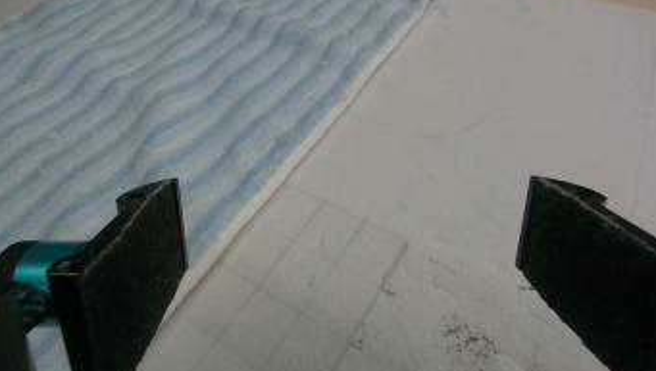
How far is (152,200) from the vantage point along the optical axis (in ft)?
0.285

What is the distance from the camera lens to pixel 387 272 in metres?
0.162

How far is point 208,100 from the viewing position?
0.227m

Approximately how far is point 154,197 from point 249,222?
90 millimetres

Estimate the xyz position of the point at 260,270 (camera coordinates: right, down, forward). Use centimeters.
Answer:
(-2.6, 3.3, 16.1)

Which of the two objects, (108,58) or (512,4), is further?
(512,4)

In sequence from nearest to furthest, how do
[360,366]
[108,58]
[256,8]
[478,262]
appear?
[360,366], [478,262], [108,58], [256,8]

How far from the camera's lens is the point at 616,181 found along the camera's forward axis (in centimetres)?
19.3

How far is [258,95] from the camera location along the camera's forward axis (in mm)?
231

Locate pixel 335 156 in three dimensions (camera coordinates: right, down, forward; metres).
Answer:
(0.003, -0.014, 0.203)

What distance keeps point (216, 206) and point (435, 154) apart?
0.348 ft

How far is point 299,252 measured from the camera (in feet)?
0.548

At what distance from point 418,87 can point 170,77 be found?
0.145m

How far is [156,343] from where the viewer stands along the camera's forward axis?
0.466 feet

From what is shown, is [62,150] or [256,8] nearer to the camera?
[62,150]

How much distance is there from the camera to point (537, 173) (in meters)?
0.197

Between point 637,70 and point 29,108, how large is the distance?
1.141 ft

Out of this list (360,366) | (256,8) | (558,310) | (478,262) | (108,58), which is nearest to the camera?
(558,310)

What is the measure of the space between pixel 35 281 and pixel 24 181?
0.513 feet

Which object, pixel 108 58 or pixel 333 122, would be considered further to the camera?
pixel 108 58

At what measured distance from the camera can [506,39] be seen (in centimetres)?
27.4

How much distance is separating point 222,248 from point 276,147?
0.200 feet

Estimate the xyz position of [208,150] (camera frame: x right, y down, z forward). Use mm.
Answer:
(-59, -17, 202)
